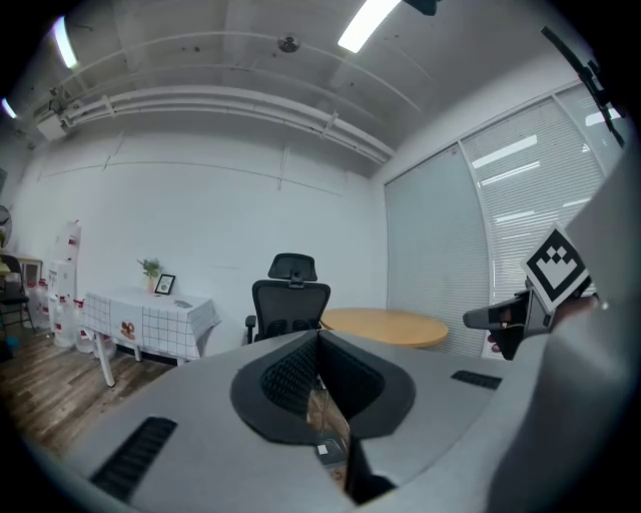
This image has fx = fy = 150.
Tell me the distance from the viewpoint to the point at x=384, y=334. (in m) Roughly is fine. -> ~0.76m
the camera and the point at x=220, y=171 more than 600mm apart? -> Yes
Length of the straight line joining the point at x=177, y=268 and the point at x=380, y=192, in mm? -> ~2560mm
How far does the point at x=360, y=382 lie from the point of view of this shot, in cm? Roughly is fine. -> ~6cm
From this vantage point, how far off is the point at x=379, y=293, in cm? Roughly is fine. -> ~178cm
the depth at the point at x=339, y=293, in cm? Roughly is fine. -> ~173cm
